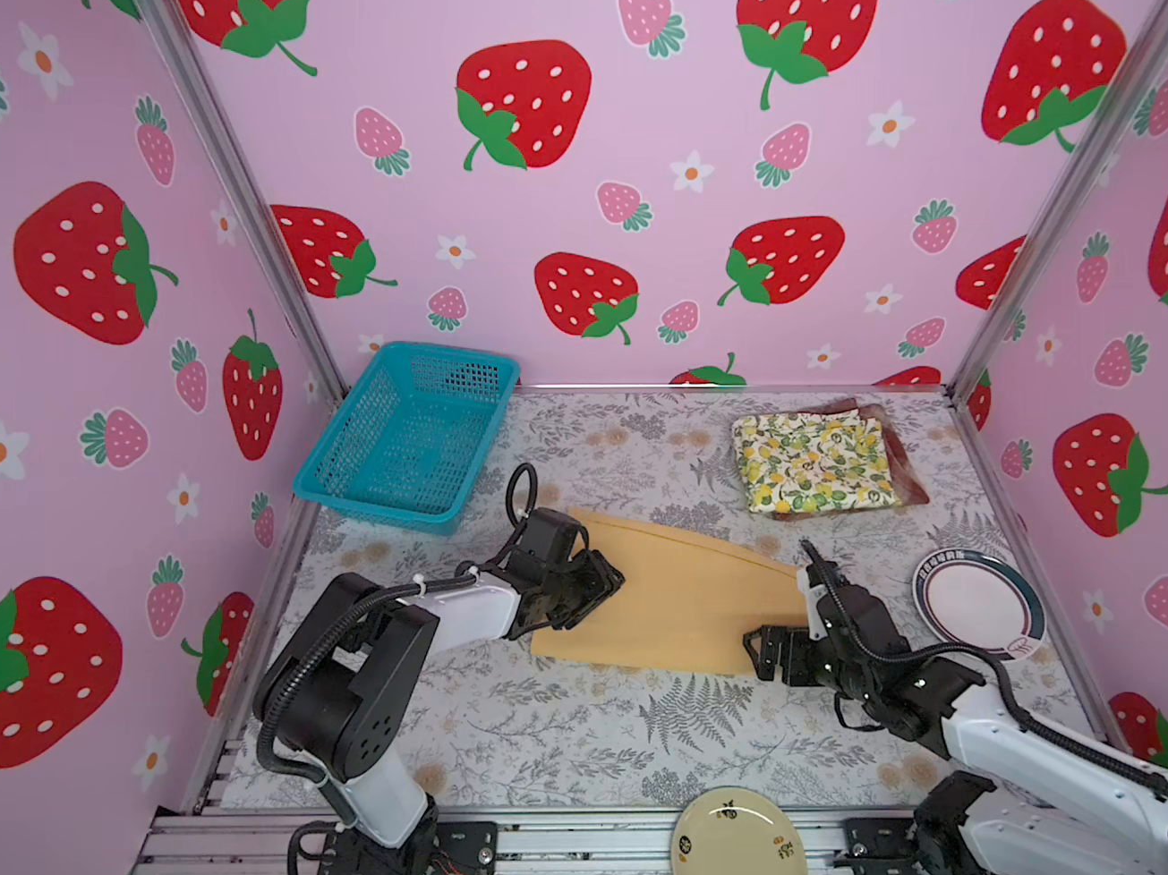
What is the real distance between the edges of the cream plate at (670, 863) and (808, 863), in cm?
15.7
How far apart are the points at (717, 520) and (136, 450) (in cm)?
78.7
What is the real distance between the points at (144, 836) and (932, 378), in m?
1.412
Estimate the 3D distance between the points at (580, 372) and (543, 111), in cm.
46.5
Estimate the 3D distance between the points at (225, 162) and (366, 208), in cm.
18.5
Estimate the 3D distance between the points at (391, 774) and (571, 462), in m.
0.635
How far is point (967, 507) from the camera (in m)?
1.077
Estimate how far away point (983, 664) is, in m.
0.635
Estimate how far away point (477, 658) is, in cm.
91.0
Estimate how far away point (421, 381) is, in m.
1.198
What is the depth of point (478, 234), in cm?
103.7
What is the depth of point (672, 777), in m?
0.812
